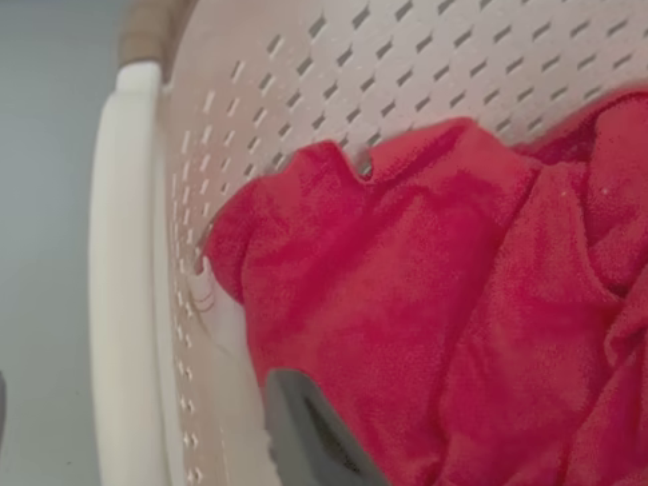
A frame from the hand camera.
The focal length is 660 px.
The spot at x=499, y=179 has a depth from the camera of 0.257 metres.
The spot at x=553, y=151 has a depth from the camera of 0.282 metres.
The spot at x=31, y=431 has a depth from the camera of 0.254 metres.
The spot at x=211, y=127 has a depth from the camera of 0.209 metres.
